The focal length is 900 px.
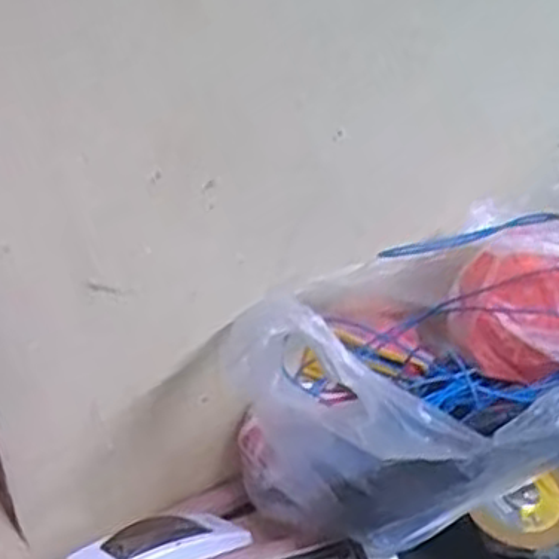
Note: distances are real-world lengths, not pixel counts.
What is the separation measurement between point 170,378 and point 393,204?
23.2cm

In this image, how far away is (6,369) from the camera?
617 millimetres

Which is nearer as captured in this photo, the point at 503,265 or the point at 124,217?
the point at 124,217

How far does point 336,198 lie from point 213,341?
146mm

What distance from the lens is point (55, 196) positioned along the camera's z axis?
0.53 meters

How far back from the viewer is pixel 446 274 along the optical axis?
2.461 feet

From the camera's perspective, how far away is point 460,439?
0.58m

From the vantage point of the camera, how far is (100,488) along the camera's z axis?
716 mm

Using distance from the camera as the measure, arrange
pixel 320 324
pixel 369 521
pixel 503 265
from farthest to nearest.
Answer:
pixel 503 265 > pixel 369 521 > pixel 320 324

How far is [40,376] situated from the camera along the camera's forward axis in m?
0.63

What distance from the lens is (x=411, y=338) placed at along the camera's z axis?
76.0cm

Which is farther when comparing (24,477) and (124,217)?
(24,477)

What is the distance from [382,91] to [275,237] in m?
0.13

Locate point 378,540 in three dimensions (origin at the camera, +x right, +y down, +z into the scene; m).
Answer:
(0.074, 0.196, 0.660)

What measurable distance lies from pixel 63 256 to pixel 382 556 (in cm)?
34.2

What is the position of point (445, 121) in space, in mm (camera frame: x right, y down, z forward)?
(127, -121, 698)

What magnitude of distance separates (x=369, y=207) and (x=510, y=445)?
9.11 inches

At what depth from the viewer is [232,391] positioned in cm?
73.2

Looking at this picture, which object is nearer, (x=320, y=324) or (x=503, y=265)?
(x=320, y=324)

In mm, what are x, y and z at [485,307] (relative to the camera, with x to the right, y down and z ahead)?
(163, 22, 709)

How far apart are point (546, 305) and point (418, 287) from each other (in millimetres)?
106

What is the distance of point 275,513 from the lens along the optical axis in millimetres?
786

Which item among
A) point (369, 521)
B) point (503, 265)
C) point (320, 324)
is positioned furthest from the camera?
point (503, 265)
